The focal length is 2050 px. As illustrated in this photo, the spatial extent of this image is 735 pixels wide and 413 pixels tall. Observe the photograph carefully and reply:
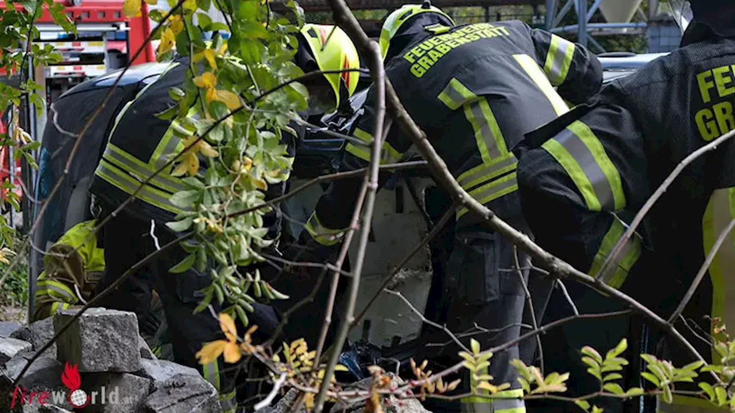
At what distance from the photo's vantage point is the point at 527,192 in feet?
17.6

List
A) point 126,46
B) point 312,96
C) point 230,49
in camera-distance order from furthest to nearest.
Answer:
point 126,46, point 312,96, point 230,49

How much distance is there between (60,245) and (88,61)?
7.25 m

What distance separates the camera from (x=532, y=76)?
22.8 ft

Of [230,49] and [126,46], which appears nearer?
[230,49]

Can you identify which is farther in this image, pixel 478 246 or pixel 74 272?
pixel 74 272

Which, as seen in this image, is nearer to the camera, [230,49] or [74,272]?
[230,49]

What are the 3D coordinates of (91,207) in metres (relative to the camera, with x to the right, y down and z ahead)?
(-1.25, 0.00, 9.27)

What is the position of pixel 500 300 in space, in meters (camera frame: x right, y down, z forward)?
(0.43, 0.30, 6.61)

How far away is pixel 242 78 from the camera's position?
143 inches

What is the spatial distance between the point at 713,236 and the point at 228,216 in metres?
1.88

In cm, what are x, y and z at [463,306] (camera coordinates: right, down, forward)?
(32, 33, 674)

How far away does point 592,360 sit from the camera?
124 inches

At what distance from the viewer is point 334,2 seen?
2.77m

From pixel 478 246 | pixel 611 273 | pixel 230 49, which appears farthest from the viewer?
pixel 478 246

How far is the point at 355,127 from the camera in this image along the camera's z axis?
6.89 meters

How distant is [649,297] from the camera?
5531 millimetres

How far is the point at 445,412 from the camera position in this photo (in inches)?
313

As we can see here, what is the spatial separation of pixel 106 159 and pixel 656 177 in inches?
110

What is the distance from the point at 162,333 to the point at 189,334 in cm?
140

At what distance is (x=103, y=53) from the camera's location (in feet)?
50.8

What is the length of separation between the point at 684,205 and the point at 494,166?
1.56m

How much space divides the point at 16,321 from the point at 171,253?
6677 millimetres
